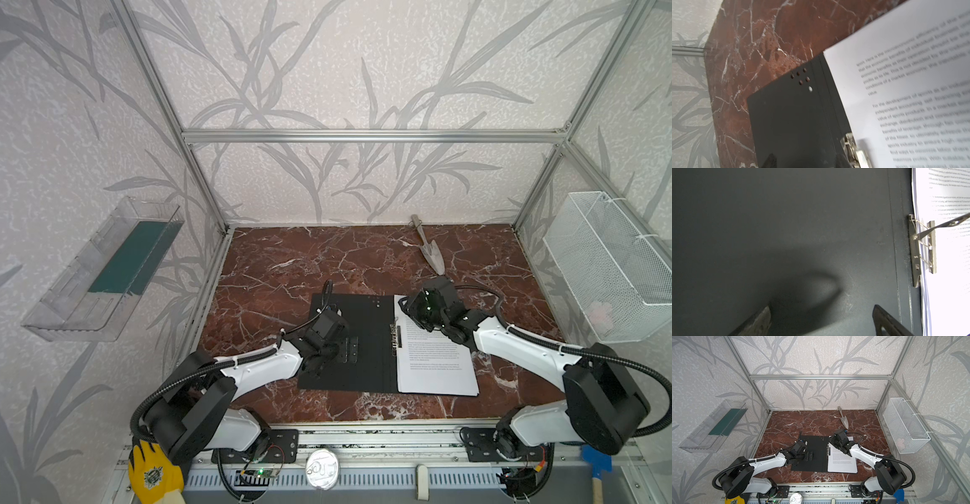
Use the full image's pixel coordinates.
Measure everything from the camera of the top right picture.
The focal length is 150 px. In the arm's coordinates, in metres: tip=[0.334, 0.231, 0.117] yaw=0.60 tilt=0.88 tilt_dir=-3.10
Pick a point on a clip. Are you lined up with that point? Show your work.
Clip: at (860, 155)
Where the gripper would land if it went straight down: (865, 122)
Error right in the picture ≈ -0.003 m
Error up in the picture ≈ -0.035 m
Picture right, in the arm's axes = (cos(yaw), sin(yaw)) = (cos(0.60), sin(0.60)) = (0.825, 0.565)
Picture up, in the arm's axes = (-sin(yaw), cos(yaw)) = (-0.565, 0.825)
Move = error right × picture right + error up × picture up = -0.003 × (0.825, 0.565) + (-0.035) × (-0.565, 0.825) = (0.017, -0.031) m
New position = tip + move = (0.334, 0.231) + (0.017, -0.031) = (0.351, 0.200) m
Length of the move = √(0.017² + (-0.031)²) = 0.035 m
Lined up (within 0.02 m)? 0.035 ≥ 0.02, so no
